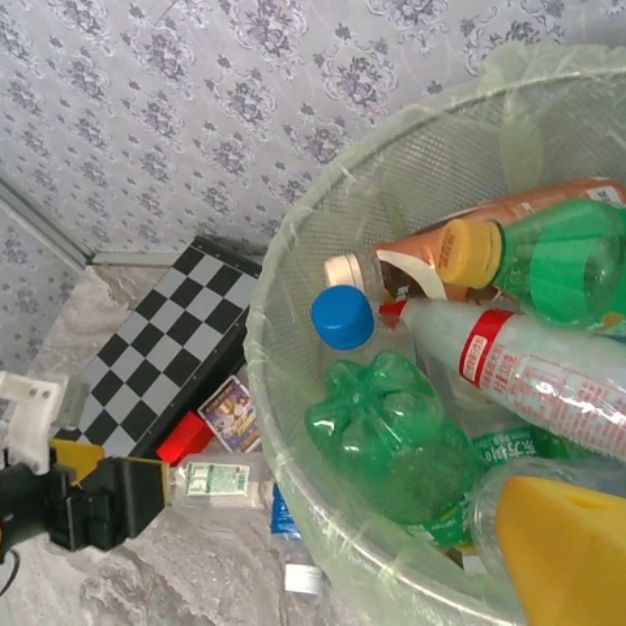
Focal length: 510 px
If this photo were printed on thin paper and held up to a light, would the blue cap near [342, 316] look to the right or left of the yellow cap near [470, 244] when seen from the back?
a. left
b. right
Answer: b
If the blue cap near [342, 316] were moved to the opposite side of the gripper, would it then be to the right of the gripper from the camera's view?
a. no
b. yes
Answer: a
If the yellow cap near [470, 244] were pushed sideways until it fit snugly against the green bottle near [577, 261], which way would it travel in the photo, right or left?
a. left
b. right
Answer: b
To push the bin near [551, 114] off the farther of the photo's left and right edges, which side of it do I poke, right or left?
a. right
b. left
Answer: a
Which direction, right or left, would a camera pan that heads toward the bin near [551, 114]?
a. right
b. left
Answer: a
